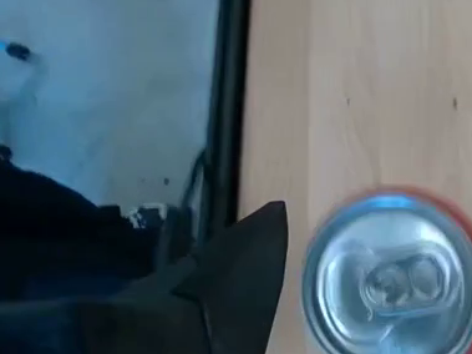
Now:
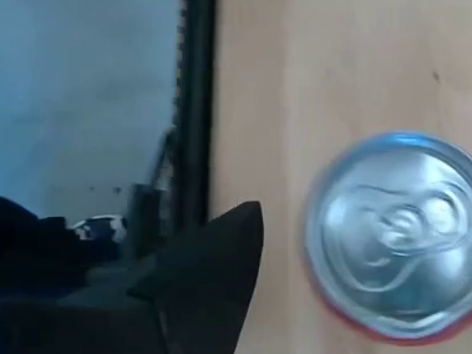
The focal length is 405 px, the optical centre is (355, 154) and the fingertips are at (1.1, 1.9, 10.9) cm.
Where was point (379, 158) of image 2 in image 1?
[374, 219]
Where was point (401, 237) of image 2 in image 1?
[386, 297]
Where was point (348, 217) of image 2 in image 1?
[342, 272]
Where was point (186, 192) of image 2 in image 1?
[215, 205]
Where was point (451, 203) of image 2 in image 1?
[435, 268]
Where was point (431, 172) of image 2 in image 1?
[420, 236]
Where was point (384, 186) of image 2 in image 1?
[376, 247]
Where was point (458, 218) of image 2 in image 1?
[441, 282]
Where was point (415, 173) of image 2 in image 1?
[405, 237]
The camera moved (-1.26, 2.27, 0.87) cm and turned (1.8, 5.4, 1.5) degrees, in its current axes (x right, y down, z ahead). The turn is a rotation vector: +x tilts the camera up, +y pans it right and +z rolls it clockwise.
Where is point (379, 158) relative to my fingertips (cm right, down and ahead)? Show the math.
Same point in image 1: (374, 219)
Lens distortion: small
Corrected for the turn = (374, 219) rotated by (-1.8, -5.4, -1.5) degrees = (338, 232)
Shift in y = 232 - 158 = 74 px
Pixels from centre = 232 - 154 = 78 px
Depth = (focal length × move down - pixels from centre × move ahead) / shift = (405 × 2.27 - 78 × 0.87) / 74 = (919.35 - 67.86) / 74 = 851.49 / 74 = 11.5 cm
Right of the camera = (x - centre x) × depth / focal length = (379 - 355) × 11.5 / 405 = 0.7 cm
Down from the camera = (y - centre y) × depth / focal length = (158 - 154) × 11.5 / 405 = 0.1 cm
From the fingertips = (right, down, depth) - fingertips = (0.7, 0.1, 11.5) - (1.1, 1.9, 10.9) = (-0.4, -1.8, 0.6) cm
Would the fingertips close on that exact spot? maybe
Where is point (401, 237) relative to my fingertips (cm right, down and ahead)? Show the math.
Same point in image 1: (386, 297)
Lens distortion: small
Corrected for the turn = (386, 297) rotated by (-1.8, -5.4, -1.5) degrees = (352, 311)
Shift in y = 311 - 237 = 74 px
Pixels from centre = 311 - 154 = 157 px
Depth = (focal length × move down - pixels from centre × move ahead) / shift = (405 × 2.27 - 157 × 0.87) / 74 = (919.35 - 136.59) / 74 = 782.76 / 74 = 10.6 cm
Right of the camera = (x - centre x) × depth / focal length = (401 - 355) × 10.6 / 405 = 1.2 cm
Down from the camera = (y - centre y) × depth / focal length = (237 - 154) × 10.6 / 405 = 2.2 cm
From the fingertips = (right, down, depth) - fingertips = (1.2, 2.2, 10.6) - (1.1, 1.9, 10.9) = (0.1, 0.3, -0.3) cm
Would the fingertips close on that exact spot? yes
